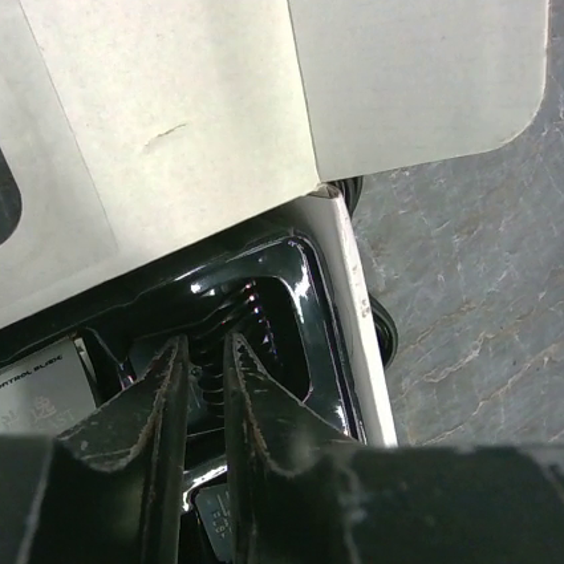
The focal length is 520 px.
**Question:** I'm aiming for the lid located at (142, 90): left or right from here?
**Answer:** Left

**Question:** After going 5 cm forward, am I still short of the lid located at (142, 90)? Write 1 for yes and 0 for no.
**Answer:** 0

